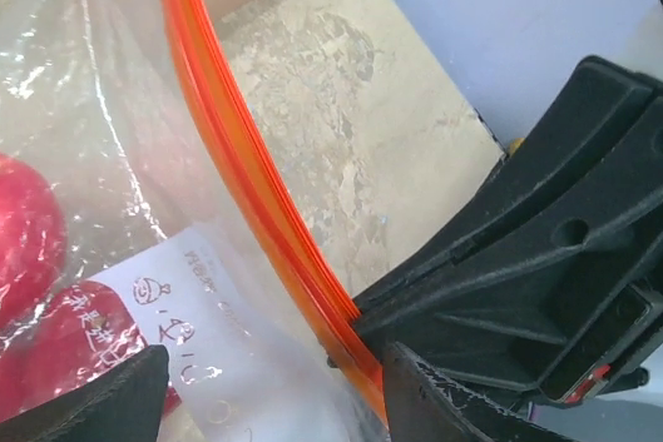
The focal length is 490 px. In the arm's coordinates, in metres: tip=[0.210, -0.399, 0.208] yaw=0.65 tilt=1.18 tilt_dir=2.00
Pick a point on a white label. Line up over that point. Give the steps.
White label: at (253, 392)
Spot straight below the gripper: (137, 387)
Error right in the image ≈ 0.014 m
Error up in the image ≈ -0.009 m
Image right, in the arm's axes = (cos(yaw), sin(yaw)) = (cos(0.65), sin(0.65)) = (0.796, 0.605)
Image up, in the arm's axes = (-sin(yaw), cos(yaw)) = (-0.605, 0.796)
Move = error right * image right + error up * image up = 0.014 * (0.796, 0.605) + (-0.009) * (-0.605, 0.796) = (0.017, 0.001) m
Target = tip + move = (0.210, -0.399) + (0.017, 0.001) = (0.227, -0.398) m
Distance to move = sqrt(0.017^2 + 0.001^2) = 0.017 m
Lined up before moving (within 0.02 m)? 0.017 < 0.02, so yes
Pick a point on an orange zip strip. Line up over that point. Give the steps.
Orange zip strip: at (232, 137)
Spot straight below the gripper: (137, 387)
Error right in the image ≈ -0.021 m, ignoring height (the point only appears right of the landing spot because of the viewpoint)
Error up in the image ≈ 0.061 m
Image right, in the arm's axes = (cos(yaw), sin(yaw)) = (cos(0.65), sin(0.65)) = (0.796, 0.605)
Image up, in the arm's axes = (-sin(yaw), cos(yaw)) = (-0.605, 0.796)
Move = error right * image right + error up * image up = -0.021 * (0.796, 0.605) + 0.061 * (-0.605, 0.796) = (-0.054, 0.036) m
Target = tip + move = (0.210, -0.399) + (-0.054, 0.036) = (0.156, -0.363) m
Distance to move = sqrt((-0.054)^2 + 0.036^2) = 0.065 m
Lined up before moving (within 0.02 m)? 0.065 >= 0.02, so no
